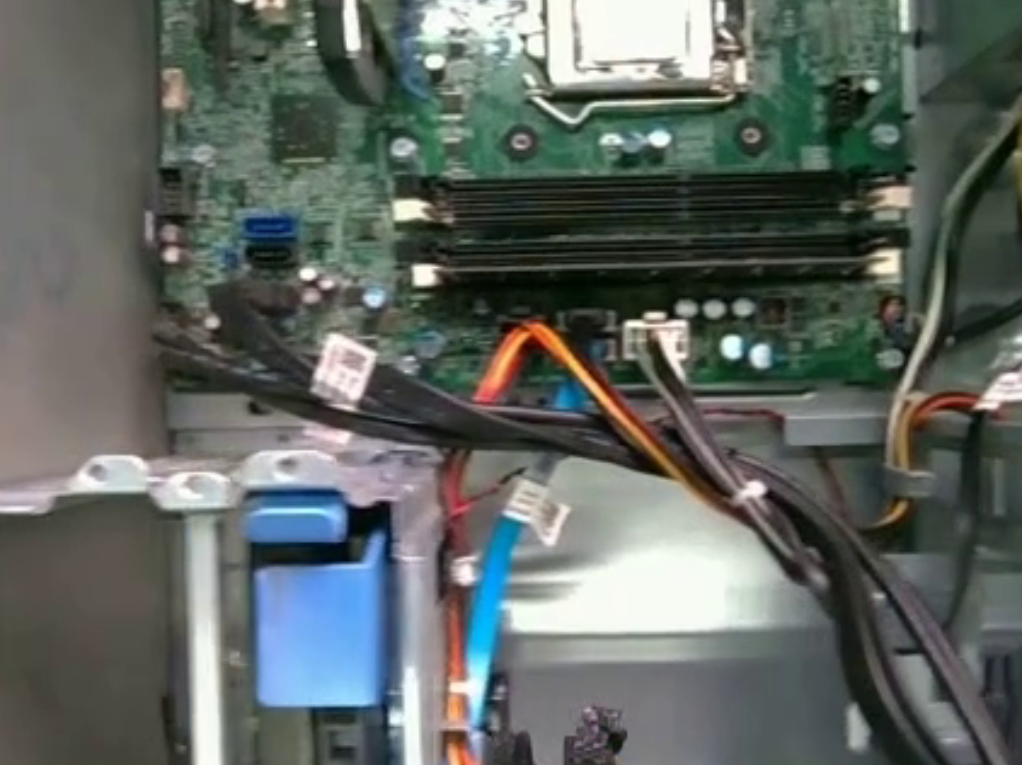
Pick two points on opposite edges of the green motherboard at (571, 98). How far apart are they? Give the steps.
Physical size ≈ 24.2 cm
Opposite edges: (163, 98), (902, 98)
Size in pixels = 902 − 163 = 739 px
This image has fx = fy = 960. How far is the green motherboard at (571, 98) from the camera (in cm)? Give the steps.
Distance from the camera = focal length × physical size / size in pixels = 960 × 24.2 / 739 = 31.4 cm
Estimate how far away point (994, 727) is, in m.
0.21
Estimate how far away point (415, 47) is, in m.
0.31
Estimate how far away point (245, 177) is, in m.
0.32
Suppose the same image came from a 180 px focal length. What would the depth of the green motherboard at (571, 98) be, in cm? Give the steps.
Distance from the camera = focal length × physical size / size in pixels = 180 × 24.2 / 739 = 5.9 cm
